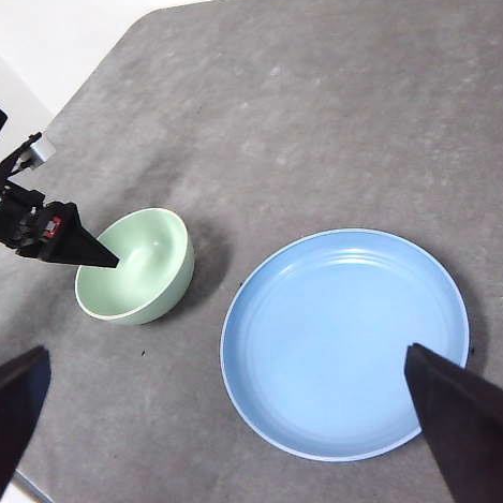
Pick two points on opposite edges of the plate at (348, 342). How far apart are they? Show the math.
True size: about 19.6 cm
Edges: (272, 445), (410, 241)
Size in the image = sqrt((410 - 272)^2 + (445 - 241)^2) = 246 px
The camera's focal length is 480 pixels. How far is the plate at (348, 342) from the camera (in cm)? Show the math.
Depth = focal length * true size / size in the image = 480 * 19.6 / 246 = 38.2 cm
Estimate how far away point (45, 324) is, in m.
0.573
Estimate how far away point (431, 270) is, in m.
0.384
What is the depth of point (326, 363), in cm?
39.8
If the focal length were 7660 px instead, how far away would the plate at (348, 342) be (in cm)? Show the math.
Depth = focal length * true size / size in the image = 7660 * 19.6 / 246 = 610.3 cm
